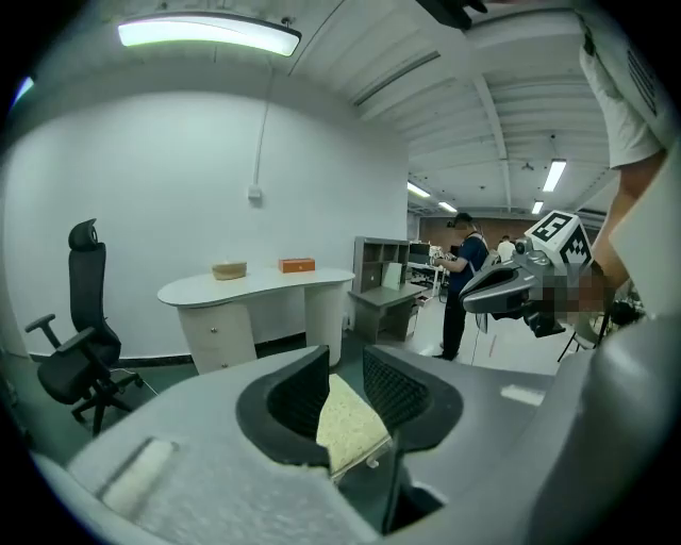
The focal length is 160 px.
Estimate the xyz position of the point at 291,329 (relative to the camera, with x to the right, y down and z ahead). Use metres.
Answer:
(-0.501, 0.568, 1.466)

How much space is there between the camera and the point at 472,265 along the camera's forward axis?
1.28 metres

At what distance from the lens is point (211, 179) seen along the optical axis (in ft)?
2.80

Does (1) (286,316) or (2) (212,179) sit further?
(1) (286,316)

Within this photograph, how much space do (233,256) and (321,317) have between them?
810 mm

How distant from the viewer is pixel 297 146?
3.779ft

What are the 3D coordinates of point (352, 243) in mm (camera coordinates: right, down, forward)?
(113, -307, 1709)

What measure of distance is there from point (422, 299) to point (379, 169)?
172.1 cm

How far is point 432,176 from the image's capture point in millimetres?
3099

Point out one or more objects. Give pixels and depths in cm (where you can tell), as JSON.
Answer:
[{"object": "curved white table", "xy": [254, 284], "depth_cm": 79.2}, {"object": "black office chair", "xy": [75, 361]}]

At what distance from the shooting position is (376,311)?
1570 millimetres

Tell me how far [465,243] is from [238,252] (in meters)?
2.02

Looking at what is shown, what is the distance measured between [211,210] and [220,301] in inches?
30.55

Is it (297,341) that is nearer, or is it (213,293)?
(213,293)

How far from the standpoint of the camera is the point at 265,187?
1.10 metres

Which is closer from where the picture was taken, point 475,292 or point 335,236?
point 475,292

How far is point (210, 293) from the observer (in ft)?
2.02

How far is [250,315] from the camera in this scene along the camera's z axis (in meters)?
1.21
